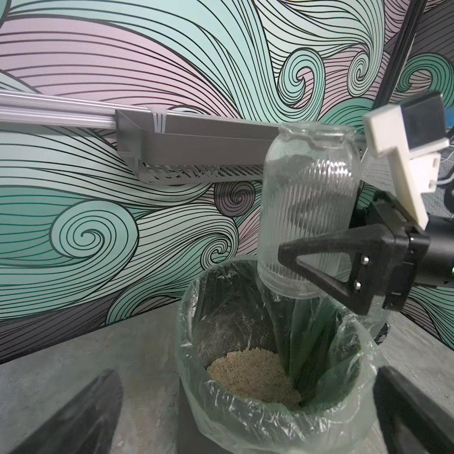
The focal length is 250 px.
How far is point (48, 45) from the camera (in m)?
0.31
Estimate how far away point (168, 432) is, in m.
0.39
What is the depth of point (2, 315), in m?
0.42
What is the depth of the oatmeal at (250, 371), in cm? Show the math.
Physical size ≈ 13.3 cm
Endpoints: (212, 362), (291, 382)
Size in pixels = √((291 - 212)² + (382 - 362)²) = 81 px
Depth = focal length × physical size / size in pixels = 250 × 13.3 / 81 = 41.0 cm
